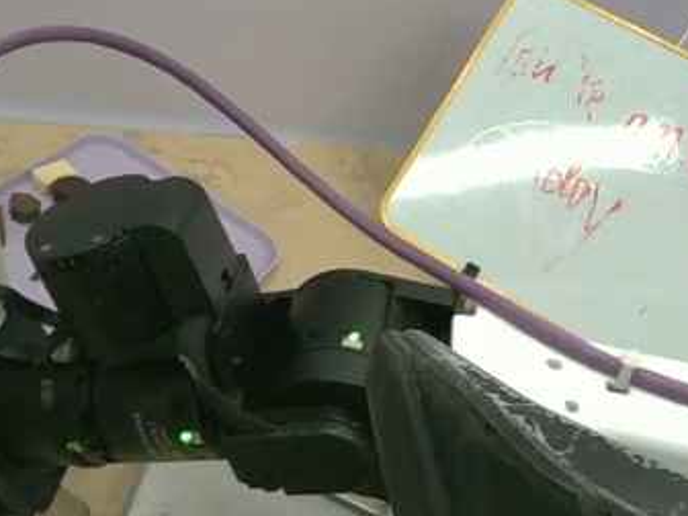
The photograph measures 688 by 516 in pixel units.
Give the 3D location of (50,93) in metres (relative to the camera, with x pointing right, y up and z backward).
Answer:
(-0.283, 0.159, -0.808)

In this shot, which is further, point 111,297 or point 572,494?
point 111,297

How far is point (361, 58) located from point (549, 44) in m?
0.186

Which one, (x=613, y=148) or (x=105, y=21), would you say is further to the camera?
(x=613, y=148)

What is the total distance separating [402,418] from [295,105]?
0.824 m

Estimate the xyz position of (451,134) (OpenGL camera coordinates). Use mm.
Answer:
(98, 119, -861)

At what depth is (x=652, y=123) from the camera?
0.848 meters

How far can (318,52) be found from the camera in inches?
35.33

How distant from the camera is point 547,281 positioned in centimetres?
84.7

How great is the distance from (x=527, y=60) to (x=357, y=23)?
0.167 m

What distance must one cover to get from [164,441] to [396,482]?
0.228 metres

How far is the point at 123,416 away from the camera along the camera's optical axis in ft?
1.148

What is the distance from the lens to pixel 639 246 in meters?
0.843

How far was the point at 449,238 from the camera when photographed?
0.856 meters

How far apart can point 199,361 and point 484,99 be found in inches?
23.56

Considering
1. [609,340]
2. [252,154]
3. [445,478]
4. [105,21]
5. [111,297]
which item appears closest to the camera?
[445,478]

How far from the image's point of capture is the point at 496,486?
4.44 inches

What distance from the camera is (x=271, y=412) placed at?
0.329 m

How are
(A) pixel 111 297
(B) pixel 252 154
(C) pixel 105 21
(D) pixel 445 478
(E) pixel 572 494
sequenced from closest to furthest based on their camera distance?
(E) pixel 572 494
(D) pixel 445 478
(A) pixel 111 297
(C) pixel 105 21
(B) pixel 252 154

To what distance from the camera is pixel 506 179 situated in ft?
2.804

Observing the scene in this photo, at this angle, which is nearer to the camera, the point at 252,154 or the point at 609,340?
the point at 609,340

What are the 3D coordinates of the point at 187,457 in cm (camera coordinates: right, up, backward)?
(-6.4, -8.1, -35.7)

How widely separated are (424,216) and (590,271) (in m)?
0.153
